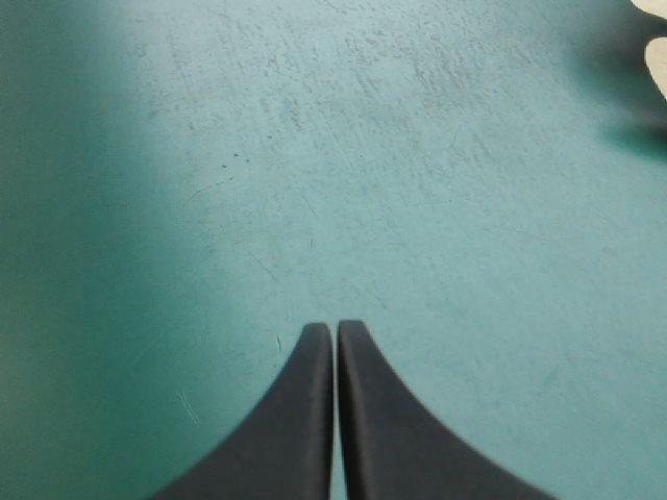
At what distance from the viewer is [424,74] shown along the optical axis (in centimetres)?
43.0

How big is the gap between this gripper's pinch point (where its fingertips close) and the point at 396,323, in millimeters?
181

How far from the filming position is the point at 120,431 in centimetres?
25.8

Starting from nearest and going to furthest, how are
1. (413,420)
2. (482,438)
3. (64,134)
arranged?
1. (413,420)
2. (482,438)
3. (64,134)

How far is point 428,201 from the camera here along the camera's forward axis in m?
0.349

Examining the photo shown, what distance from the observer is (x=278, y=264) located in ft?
1.040

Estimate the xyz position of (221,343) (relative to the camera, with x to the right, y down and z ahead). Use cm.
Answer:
(-6.0, 6.6, 28.6)

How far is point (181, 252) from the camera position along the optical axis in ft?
1.052

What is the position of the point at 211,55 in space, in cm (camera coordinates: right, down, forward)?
(-10.0, -14.4, 44.0)

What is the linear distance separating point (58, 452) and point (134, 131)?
0.223 metres

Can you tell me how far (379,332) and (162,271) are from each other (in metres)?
0.135

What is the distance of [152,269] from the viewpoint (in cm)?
31.3

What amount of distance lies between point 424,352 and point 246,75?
0.268 meters

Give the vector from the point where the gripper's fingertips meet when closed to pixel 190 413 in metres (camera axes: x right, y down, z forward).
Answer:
(-0.072, 0.065, 0.144)

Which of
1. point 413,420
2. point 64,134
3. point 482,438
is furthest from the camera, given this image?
point 64,134

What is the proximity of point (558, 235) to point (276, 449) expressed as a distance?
0.308 metres

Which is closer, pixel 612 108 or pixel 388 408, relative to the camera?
pixel 388 408

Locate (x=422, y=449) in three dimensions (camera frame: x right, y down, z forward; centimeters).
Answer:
(1.2, 3.0, 6.8)

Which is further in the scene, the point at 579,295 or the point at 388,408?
the point at 579,295

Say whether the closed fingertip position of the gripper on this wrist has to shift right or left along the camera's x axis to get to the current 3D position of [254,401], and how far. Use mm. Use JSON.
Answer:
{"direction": "left", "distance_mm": 40}

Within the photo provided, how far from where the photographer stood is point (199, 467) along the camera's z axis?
0.218 ft

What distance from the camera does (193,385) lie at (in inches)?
10.69

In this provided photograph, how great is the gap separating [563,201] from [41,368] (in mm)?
333

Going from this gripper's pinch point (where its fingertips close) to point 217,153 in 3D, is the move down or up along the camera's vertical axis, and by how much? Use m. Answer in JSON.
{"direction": "up", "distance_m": 0.083}

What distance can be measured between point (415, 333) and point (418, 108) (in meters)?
0.192

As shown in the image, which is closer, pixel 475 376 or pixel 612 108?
pixel 475 376

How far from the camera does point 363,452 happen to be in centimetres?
6.9
